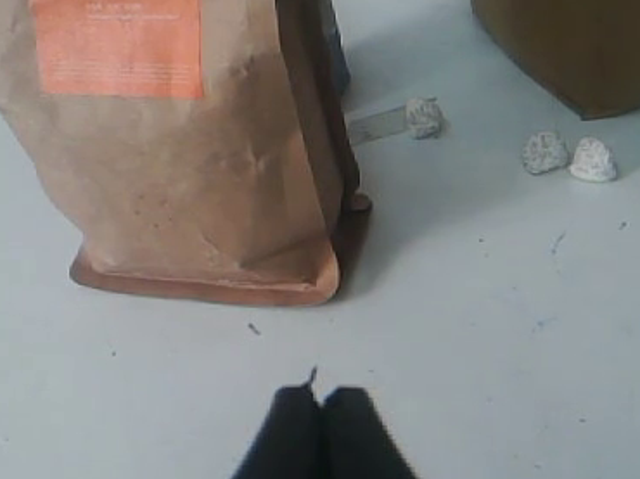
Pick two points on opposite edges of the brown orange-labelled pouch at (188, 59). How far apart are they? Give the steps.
True span ≈ 10.5 cm
Endpoints: (0, 110), (319, 25)
Span in pixels = √((319 - 0)² + (110 - 25)²) = 330 px
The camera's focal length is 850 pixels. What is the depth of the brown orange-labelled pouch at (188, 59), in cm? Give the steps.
Depth = focal length × true span / span in pixels = 850 × 10.5 / 330 = 27.0 cm
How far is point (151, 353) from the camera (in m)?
0.32
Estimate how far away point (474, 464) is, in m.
0.26
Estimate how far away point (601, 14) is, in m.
0.35
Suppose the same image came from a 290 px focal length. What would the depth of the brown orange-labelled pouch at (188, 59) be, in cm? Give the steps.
Depth = focal length × true span / span in pixels = 290 × 10.5 / 330 = 9.2 cm
